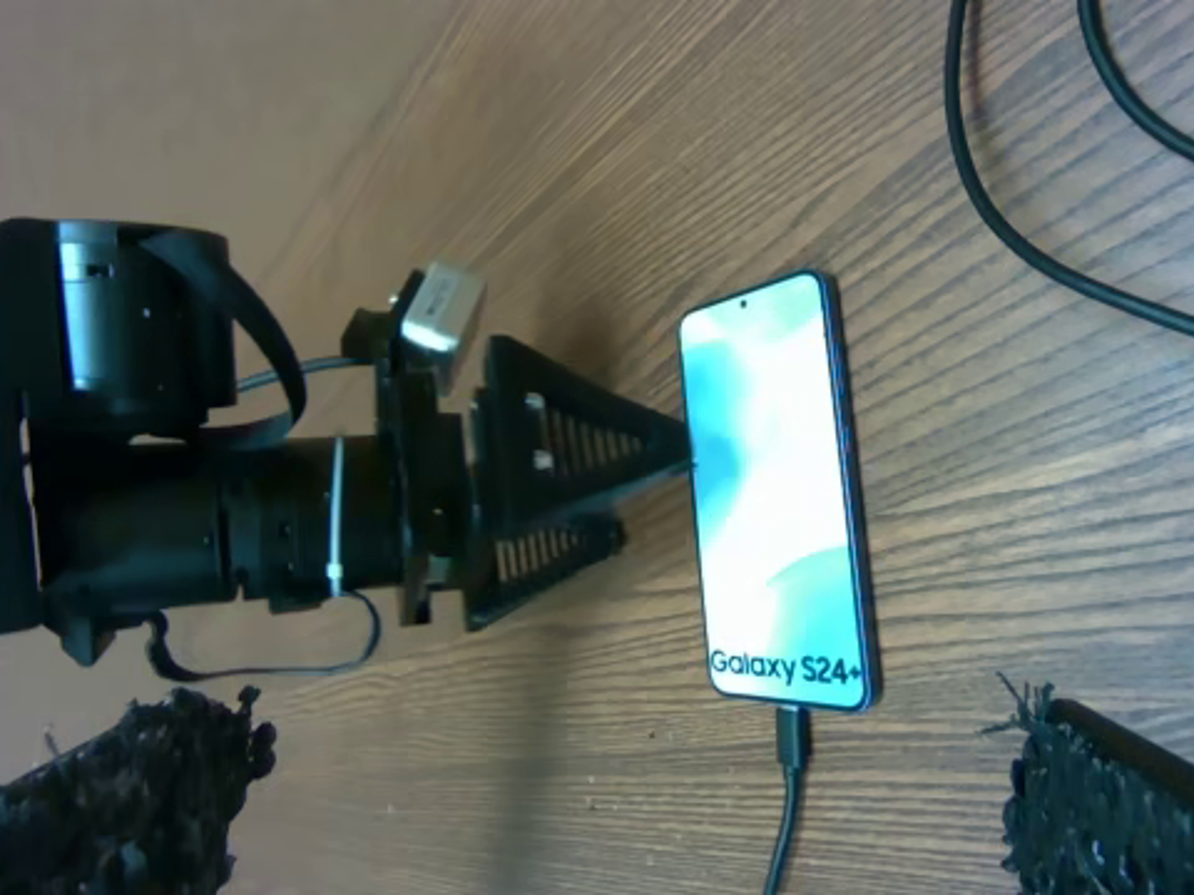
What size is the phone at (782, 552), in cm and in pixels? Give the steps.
True span ≈ 15.7 cm
Endpoints: (757, 286), (796, 702)
Span in the image = √((796 − 757)² + (702 − 286)²) = 418 px
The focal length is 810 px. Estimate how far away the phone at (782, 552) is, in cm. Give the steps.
Depth = focal length × true span ÷ span in the image = 810 × 15.7 ÷ 418 = 30.4 cm
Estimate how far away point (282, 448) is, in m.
0.277
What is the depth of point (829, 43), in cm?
29.9
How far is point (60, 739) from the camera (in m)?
0.817
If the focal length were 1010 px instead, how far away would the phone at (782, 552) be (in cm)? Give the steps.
Depth = focal length × true span ÷ span in the image = 1010 × 15.7 ÷ 418 = 37.9 cm
